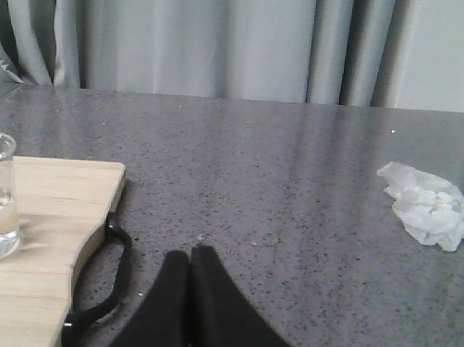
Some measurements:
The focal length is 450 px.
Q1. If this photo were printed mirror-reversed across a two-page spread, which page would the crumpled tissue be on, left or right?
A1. left

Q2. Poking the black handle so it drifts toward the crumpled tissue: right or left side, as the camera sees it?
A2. left

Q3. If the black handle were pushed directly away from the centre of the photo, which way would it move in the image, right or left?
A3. left

